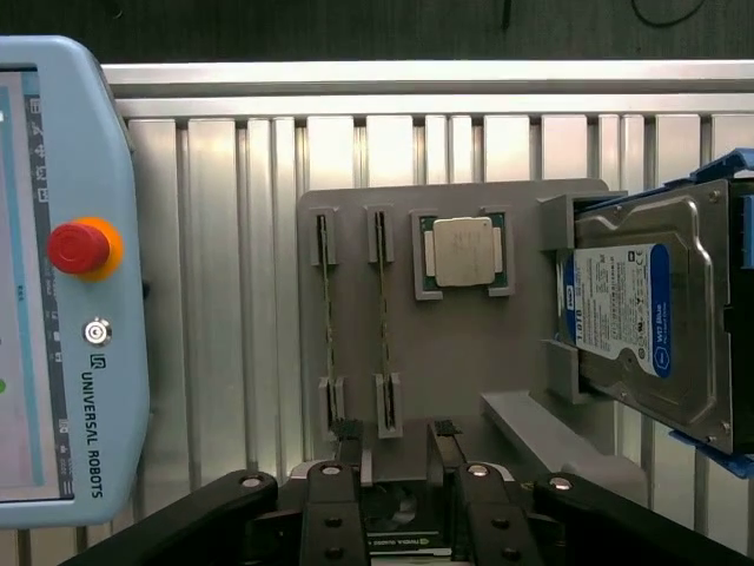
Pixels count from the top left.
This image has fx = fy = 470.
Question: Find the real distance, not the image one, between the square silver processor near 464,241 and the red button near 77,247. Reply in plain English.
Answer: I'd say 23 cm.

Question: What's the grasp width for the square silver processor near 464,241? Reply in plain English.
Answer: Just about 4 cm.

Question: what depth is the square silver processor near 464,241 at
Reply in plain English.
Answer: About 29 cm.

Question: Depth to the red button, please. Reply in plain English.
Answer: Estimated at 25 cm.

